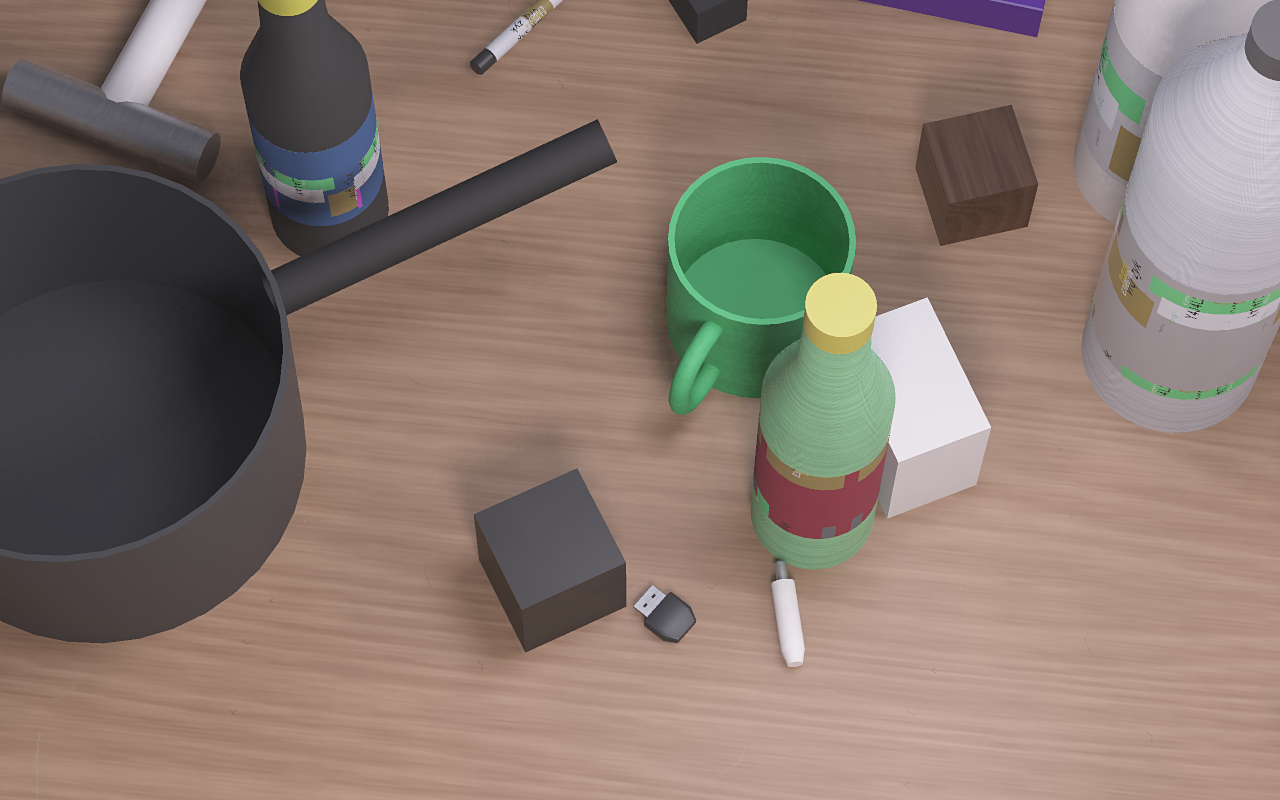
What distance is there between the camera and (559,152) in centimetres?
146.6

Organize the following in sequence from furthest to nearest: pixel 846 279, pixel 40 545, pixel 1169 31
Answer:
1. pixel 40 545
2. pixel 1169 31
3. pixel 846 279

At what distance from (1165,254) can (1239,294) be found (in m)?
0.040

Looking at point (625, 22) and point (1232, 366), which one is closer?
point (1232, 366)

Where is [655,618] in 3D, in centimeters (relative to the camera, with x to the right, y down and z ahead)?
(0.7, 10.4, 151.6)

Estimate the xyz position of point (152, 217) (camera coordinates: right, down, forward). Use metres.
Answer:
(-0.234, -0.087, 1.526)

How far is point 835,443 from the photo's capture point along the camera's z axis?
1402 millimetres

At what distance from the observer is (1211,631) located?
1522 millimetres

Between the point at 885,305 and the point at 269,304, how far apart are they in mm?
311

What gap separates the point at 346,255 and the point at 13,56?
285 mm

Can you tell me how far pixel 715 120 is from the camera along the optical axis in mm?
1634

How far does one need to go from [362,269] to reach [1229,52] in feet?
1.339

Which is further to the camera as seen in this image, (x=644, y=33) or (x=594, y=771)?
(x=644, y=33)

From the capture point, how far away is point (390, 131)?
1631 millimetres

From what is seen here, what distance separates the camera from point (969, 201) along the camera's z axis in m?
1.567

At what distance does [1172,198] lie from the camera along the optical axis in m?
1.373

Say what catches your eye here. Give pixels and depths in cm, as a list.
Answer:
- hammer (124, 97): 161.1 cm

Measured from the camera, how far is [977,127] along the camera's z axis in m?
1.581
